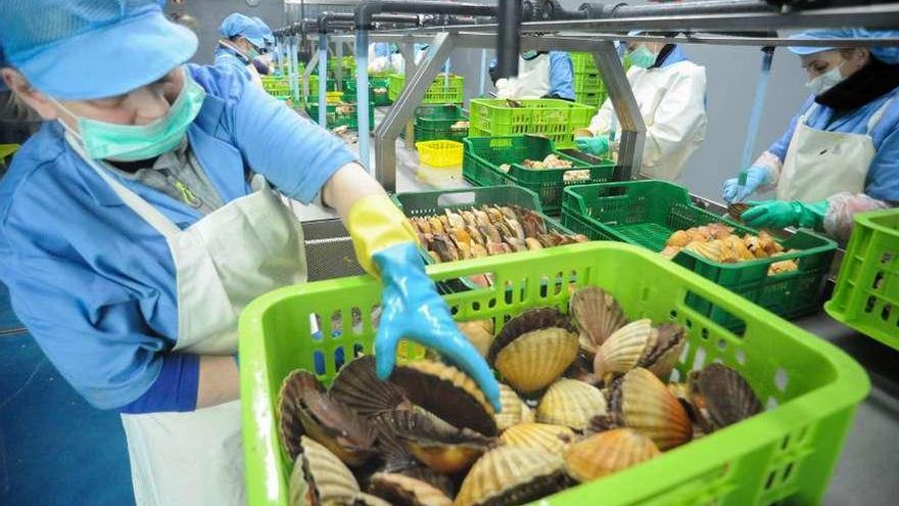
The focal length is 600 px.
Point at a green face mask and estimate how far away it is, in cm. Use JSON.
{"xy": [141, 134], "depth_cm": 66.1}
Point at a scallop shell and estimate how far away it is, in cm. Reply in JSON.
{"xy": [445, 395], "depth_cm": 56.5}
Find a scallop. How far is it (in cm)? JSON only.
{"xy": [608, 453], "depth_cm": 51.1}
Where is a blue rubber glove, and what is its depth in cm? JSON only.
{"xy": [421, 318], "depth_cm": 54.8}
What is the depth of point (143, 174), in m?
0.70
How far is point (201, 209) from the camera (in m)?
0.74
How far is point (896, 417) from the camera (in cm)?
70.1
